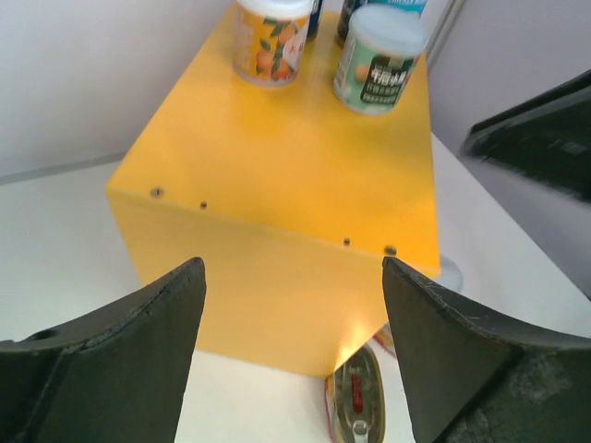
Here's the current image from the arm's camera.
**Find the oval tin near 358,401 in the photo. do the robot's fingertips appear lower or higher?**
higher

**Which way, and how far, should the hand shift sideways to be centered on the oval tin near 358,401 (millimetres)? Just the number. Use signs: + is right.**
+84

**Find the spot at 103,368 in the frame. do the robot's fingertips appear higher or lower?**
higher

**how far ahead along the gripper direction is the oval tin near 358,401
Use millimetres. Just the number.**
41

